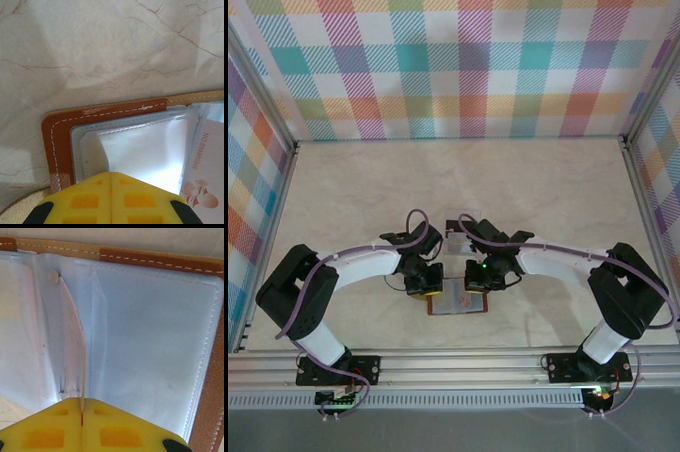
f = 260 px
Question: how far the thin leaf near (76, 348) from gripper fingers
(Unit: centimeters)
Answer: About 3.3 cm.

